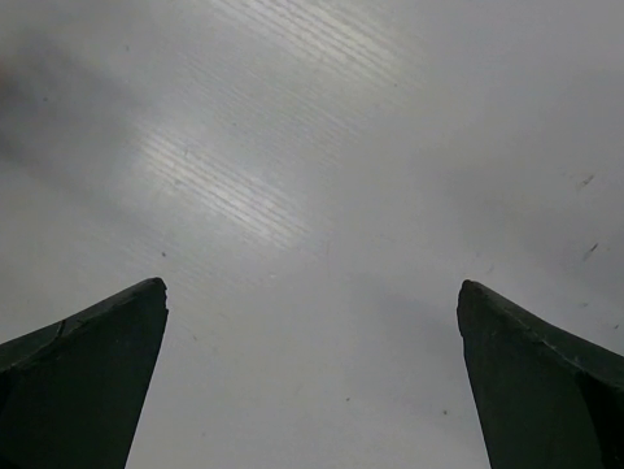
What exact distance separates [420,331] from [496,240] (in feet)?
0.221

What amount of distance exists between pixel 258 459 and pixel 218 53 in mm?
258

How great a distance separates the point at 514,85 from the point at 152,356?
0.217m

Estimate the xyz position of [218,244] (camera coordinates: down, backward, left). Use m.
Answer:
(0.006, -0.319, 0.058)

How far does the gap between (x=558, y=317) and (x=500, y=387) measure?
0.184 meters

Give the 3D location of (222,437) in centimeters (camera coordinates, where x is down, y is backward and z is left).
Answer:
(13.5, -34.3, 6.0)

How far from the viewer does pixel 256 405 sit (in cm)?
33.2

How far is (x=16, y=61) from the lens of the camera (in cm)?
33.7

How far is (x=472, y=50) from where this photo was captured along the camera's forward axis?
0.259 m

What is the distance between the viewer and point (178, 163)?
317mm

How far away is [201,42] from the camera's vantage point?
29.9 centimetres

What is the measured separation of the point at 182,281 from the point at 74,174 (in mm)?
102

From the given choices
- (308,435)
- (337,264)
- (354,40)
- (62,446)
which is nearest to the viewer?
(62,446)

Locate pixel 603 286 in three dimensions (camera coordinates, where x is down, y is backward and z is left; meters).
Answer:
(0.027, -0.260, -0.153)

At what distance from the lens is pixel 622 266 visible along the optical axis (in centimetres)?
25.6

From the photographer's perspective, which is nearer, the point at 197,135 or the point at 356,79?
the point at 356,79

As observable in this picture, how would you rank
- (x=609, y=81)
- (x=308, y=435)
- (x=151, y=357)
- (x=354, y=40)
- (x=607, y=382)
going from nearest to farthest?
(x=607, y=382) → (x=151, y=357) → (x=609, y=81) → (x=354, y=40) → (x=308, y=435)

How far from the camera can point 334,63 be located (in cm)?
28.0

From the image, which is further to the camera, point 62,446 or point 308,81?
point 308,81

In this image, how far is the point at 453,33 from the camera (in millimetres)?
260

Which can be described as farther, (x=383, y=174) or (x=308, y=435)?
(x=308, y=435)

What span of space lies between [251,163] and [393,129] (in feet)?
0.284

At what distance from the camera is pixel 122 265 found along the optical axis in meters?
0.341
